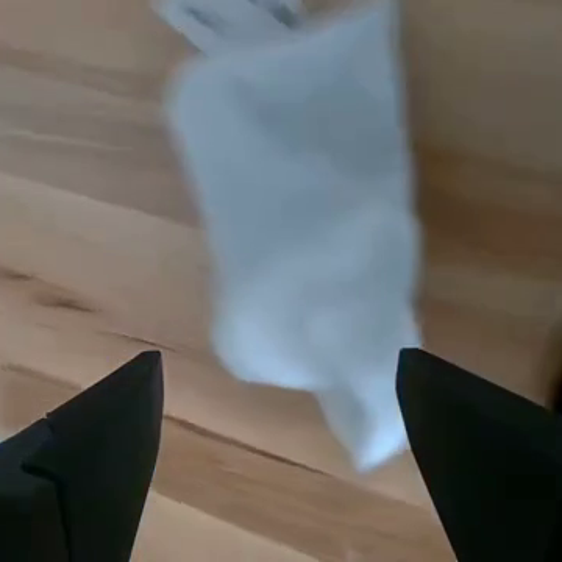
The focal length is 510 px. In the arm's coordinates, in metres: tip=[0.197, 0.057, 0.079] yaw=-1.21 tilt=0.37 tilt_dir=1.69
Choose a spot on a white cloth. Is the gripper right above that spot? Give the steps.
White cloth: pixel (302, 220)
Going straight down, the gripper lands at: (348, 274)
Offset right in the picture ≈ -0.018 m
Offset up in the picture ≈ 0.018 m
Picture right, in the arm's axes = (cos(yaw), sin(yaw)) = (cos(-1.21), sin(-1.21)) = (0.353, -0.936)
Picture up, in the arm's axes = (-sin(yaw), cos(yaw)) = (0.936, 0.353)
Move = offset right × picture right + offset up × picture up = -0.018 × (0.353, -0.936) + 0.018 × (0.936, 0.353) = (0.010, 0.023) m
Target = tip + move = (0.197, 0.057) + (0.010, 0.023) = (0.207, 0.080) m
Distance to move = √(0.010² + 0.023²) = 0.025 m
Lined up (within 0.02 m)? 0.025 ≥ 0.02, so no
